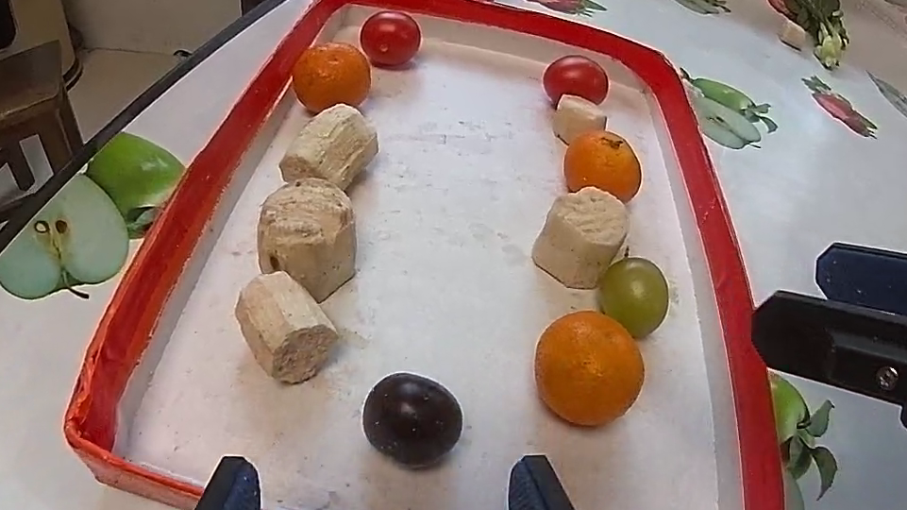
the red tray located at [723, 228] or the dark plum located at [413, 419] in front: the dark plum
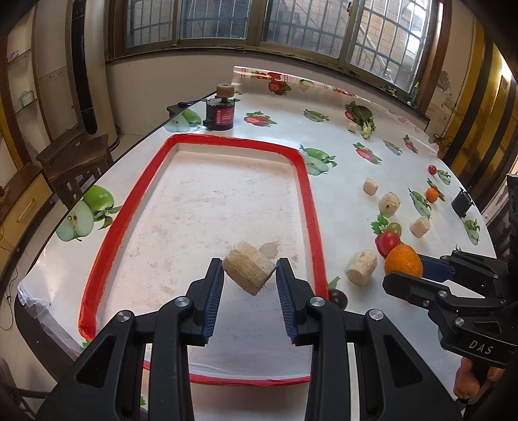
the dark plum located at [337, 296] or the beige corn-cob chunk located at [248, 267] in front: the beige corn-cob chunk
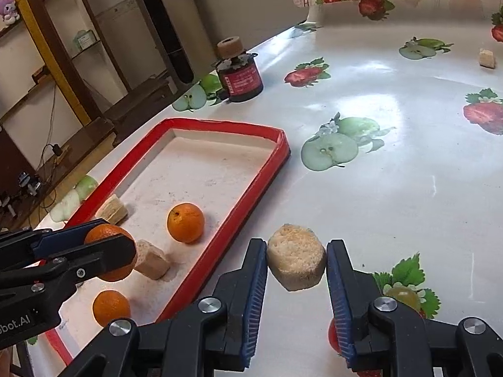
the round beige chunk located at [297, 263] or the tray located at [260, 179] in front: the round beige chunk
